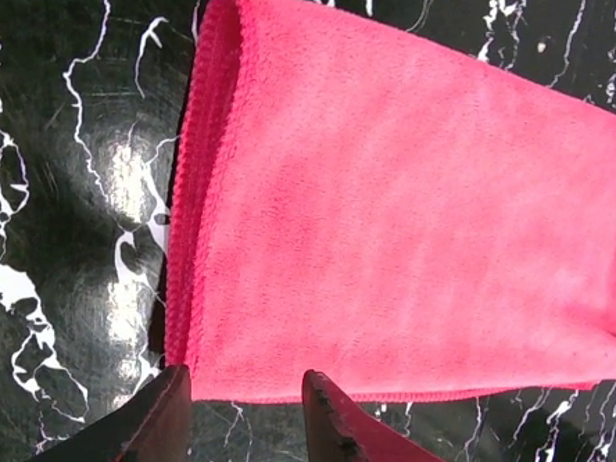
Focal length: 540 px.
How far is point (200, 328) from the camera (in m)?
0.207
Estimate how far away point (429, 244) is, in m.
0.249
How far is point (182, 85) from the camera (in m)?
0.198
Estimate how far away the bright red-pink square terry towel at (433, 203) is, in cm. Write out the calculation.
Actual size ≈ 16.4 cm
Endpoints: (409, 400), (453, 51)
Size in pixels = √((453 − 409)² + (400 − 51)²) = 352 px
Depth = focal length × actual size ÷ size in pixels = 540 × 16.4 ÷ 352 = 25.2 cm
